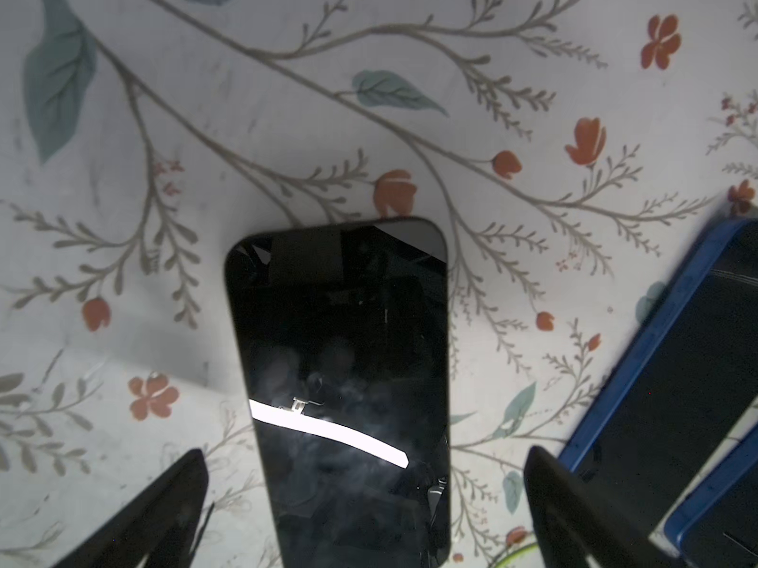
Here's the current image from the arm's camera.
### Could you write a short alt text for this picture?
A glossy black, phone-like slab lies on a floral-patterned surface between two dark gripper fingers, with blue-edged objects to the right.

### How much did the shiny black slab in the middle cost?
The photo can't tell me its price.

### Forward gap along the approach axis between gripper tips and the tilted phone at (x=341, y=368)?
0.026 m

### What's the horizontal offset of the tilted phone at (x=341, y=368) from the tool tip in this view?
left 0.008 m

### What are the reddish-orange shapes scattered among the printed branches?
Printed flowers and buds

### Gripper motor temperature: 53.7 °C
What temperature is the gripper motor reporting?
53.7 °C

